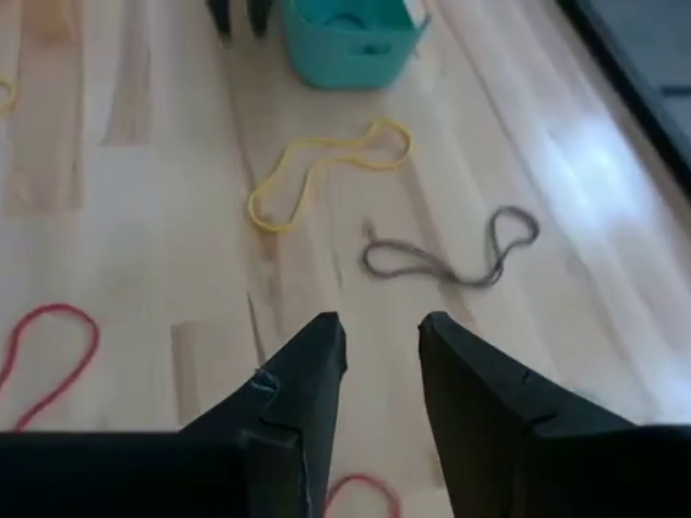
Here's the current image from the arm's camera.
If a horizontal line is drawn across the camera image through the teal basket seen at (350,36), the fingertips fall below it.
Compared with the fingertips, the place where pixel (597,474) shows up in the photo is lower.
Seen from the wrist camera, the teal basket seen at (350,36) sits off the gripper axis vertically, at 8 centimeters up.
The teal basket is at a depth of 31 centimeters.
